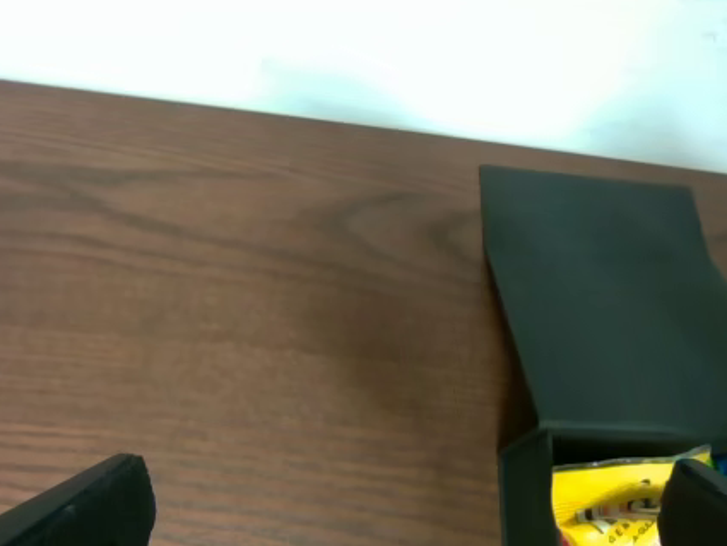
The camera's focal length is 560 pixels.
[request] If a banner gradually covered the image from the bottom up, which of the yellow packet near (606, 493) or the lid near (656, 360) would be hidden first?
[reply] the yellow packet
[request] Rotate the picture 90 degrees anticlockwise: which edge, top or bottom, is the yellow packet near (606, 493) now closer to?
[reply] top
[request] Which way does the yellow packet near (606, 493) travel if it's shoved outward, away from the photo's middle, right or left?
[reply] right
